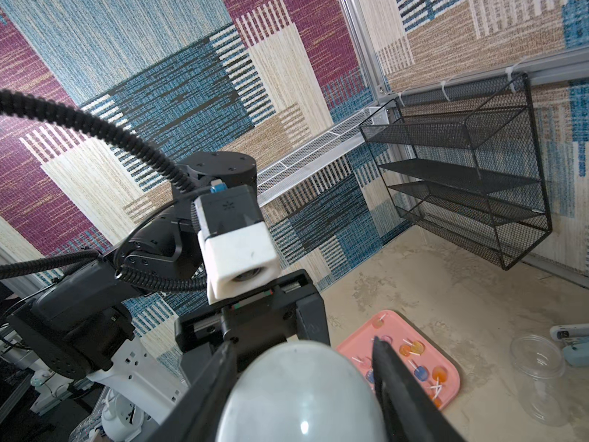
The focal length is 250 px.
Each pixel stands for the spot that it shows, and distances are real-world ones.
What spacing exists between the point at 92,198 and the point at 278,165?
1.517ft

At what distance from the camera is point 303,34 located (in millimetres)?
640

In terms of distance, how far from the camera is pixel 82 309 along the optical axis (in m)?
0.33

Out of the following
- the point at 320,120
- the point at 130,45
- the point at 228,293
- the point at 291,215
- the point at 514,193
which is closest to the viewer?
the point at 228,293

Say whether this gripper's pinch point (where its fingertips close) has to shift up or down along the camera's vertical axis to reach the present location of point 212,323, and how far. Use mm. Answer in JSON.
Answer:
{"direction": "down", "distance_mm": 20}

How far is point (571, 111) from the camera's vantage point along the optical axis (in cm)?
36.6

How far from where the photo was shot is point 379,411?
0.257 ft

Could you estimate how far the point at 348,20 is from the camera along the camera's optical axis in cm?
65.5

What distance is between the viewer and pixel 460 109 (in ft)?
1.58

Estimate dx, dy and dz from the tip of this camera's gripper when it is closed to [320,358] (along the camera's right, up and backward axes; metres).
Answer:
(0.004, 0.008, 0.014)

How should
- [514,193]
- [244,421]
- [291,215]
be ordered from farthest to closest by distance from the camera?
[291,215]
[514,193]
[244,421]

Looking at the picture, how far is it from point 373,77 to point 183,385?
0.82 m

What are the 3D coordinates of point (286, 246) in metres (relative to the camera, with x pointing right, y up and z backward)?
(-0.025, -0.077, -0.799)

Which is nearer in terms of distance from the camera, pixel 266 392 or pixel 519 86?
pixel 266 392

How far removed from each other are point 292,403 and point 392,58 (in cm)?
74.4

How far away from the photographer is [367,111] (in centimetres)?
70.6

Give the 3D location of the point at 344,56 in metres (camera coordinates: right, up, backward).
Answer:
(0.140, 0.427, -0.682)

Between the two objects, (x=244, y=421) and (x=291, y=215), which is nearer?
(x=244, y=421)

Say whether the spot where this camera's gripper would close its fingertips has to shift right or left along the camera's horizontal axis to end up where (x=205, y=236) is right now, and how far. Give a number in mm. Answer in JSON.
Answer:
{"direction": "left", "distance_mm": 50}

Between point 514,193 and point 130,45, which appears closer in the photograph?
point 514,193

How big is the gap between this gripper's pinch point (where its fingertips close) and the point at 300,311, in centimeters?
9.4

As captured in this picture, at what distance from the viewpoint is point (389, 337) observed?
55.5 centimetres

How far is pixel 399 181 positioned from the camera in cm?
82.4

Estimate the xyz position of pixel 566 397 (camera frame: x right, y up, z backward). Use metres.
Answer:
(0.400, -0.242, -0.349)

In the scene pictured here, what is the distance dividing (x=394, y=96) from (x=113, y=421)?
109.0 cm

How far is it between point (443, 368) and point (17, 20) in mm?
1034

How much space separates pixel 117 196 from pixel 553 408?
3.031ft
